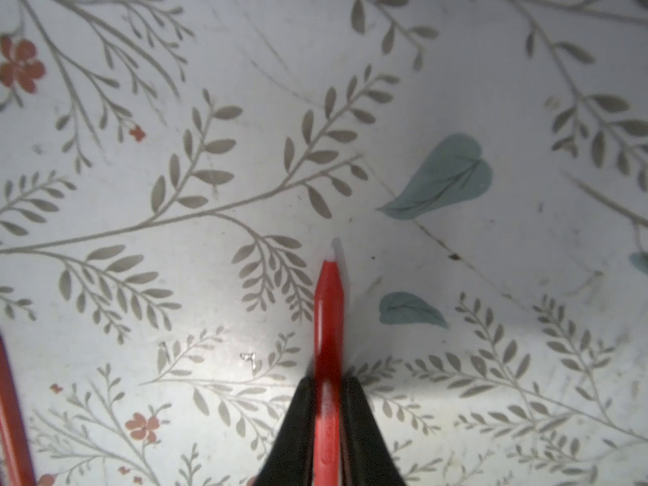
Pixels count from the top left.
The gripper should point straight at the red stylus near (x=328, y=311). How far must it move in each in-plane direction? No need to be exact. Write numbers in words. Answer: Left zero centimetres, up three centimetres.
